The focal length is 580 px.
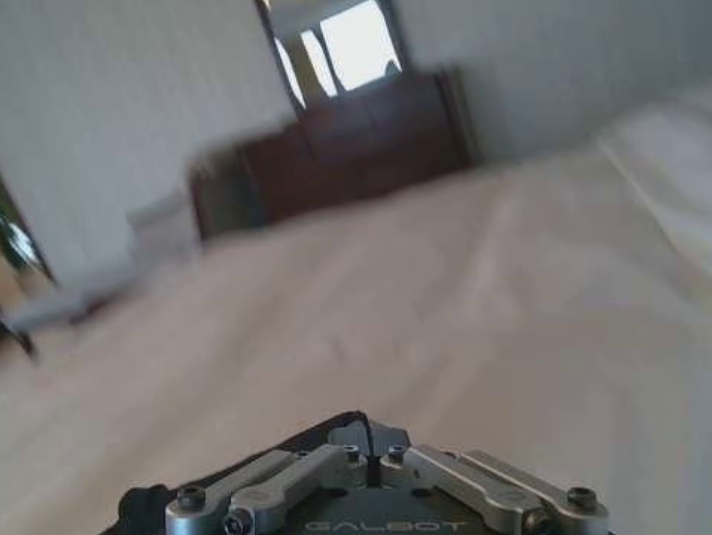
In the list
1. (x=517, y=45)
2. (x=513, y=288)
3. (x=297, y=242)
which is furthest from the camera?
(x=517, y=45)

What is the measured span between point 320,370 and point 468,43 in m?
2.791

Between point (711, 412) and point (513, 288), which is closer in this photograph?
point (711, 412)

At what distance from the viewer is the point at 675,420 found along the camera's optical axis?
39.3cm

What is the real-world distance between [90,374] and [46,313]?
9.314ft

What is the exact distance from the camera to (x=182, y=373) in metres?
0.743

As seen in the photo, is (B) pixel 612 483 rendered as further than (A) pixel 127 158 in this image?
No

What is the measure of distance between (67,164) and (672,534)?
420.7 centimetres

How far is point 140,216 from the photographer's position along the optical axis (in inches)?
151.43

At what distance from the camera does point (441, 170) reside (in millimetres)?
2806

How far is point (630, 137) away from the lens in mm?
1089

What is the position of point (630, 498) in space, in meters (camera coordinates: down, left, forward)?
(0.137, -0.162, 0.340)

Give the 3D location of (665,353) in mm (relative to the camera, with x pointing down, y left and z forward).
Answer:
(69, -245, 464)

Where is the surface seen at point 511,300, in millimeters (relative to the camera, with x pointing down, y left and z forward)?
(35, -163, 616)

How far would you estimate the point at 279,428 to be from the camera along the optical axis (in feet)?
1.746

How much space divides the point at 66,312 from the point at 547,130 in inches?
111.87

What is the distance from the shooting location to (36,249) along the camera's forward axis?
418.1 centimetres

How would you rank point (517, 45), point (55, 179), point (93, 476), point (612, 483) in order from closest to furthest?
point (612, 483), point (93, 476), point (517, 45), point (55, 179)

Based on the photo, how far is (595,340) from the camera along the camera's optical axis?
1.651ft

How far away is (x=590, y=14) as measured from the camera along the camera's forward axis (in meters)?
2.871

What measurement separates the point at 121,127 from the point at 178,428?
3501 millimetres

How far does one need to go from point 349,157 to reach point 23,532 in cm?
255.0

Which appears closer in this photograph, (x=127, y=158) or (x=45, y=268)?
(x=127, y=158)
